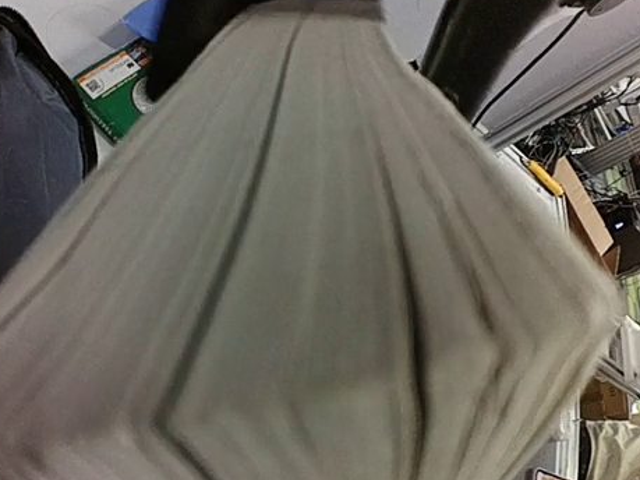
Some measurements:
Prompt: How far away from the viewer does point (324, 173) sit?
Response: 0.061 m

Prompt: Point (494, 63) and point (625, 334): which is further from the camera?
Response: Point (625, 334)

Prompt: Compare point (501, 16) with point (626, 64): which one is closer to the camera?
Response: Point (501, 16)

